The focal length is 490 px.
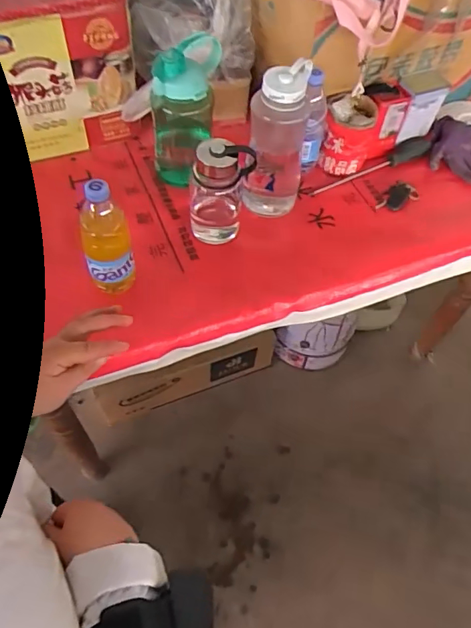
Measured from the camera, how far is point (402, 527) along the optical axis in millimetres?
1381

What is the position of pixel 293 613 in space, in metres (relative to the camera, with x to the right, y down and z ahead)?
(0.151, 0.783, 1.278)

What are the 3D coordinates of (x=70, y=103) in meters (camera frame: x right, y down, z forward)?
(-0.311, -0.397, 0.922)

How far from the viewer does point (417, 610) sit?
123.5 centimetres

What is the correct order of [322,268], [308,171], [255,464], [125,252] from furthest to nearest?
[255,464], [308,171], [322,268], [125,252]

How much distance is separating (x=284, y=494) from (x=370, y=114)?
1.06 metres

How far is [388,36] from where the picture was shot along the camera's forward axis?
0.84 metres

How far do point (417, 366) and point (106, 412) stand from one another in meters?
1.04

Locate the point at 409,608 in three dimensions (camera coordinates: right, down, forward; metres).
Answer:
(0.440, 0.747, 1.239)

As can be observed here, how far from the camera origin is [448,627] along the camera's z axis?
3.955 feet

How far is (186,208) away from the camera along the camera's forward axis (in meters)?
0.91

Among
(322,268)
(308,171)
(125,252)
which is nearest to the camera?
(125,252)

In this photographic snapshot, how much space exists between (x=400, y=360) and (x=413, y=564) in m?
0.65

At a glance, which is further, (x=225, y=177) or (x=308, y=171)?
(x=308, y=171)

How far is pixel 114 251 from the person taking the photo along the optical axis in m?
0.72

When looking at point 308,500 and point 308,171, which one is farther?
point 308,500

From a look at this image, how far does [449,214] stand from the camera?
96.6 centimetres

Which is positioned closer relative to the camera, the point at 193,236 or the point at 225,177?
the point at 225,177

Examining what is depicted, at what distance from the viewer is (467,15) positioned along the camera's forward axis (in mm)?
950

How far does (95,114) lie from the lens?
95.4 centimetres

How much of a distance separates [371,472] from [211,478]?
1.596 feet

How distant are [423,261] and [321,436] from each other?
80.9cm

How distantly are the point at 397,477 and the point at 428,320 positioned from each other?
22.03 inches
